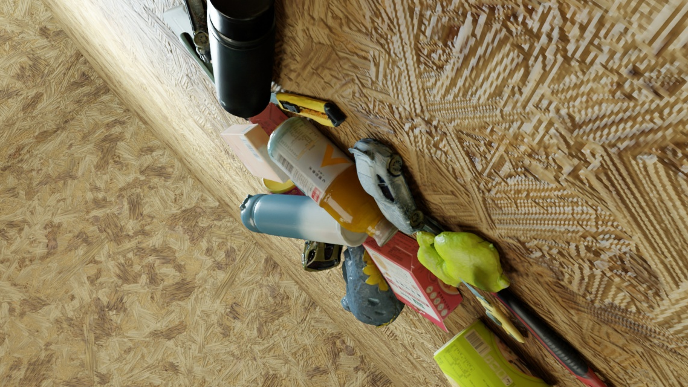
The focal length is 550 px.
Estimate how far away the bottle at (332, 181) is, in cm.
67.2
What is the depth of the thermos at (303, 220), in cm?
79.6
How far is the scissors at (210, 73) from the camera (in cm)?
79.3
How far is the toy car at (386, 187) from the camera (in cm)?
58.2
